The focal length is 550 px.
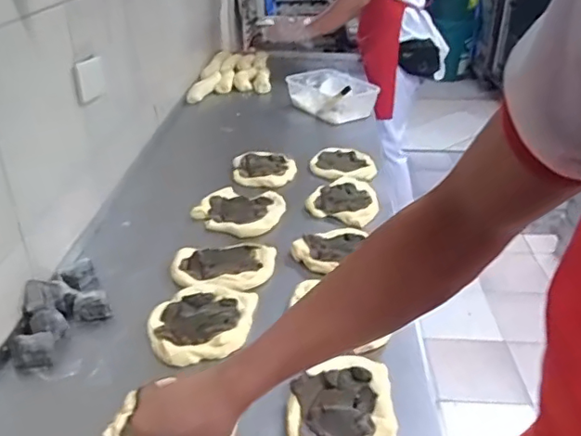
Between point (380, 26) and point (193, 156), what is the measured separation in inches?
42.13

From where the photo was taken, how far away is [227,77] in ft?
6.30

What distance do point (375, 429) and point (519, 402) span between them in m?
1.30

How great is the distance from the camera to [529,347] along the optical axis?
6.100 feet

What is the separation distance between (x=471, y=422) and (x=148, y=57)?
1453 mm

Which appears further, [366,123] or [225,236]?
[366,123]

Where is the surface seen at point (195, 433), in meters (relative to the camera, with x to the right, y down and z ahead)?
(-0.079, 0.179, 0.457)

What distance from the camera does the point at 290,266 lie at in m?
1.00

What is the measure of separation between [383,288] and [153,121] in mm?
1199

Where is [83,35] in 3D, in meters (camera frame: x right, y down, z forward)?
(-0.391, -0.344, 1.037)

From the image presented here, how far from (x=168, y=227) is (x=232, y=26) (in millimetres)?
1492

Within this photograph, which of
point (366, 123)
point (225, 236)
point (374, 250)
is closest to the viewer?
point (374, 250)

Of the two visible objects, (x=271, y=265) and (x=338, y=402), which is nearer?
(x=338, y=402)

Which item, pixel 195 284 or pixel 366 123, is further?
pixel 366 123

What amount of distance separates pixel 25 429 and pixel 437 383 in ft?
4.62

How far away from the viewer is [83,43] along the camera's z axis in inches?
40.94

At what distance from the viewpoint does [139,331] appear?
0.85 metres

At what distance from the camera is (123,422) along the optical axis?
26.79 inches

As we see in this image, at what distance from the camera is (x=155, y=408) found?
45.6 cm

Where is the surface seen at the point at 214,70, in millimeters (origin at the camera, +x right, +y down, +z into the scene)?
(-266, -518, 1936)

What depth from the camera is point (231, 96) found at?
1.82 m

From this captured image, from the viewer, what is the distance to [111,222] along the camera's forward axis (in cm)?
112.5

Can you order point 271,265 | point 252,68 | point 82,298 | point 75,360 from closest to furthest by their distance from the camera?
point 75,360 → point 82,298 → point 271,265 → point 252,68
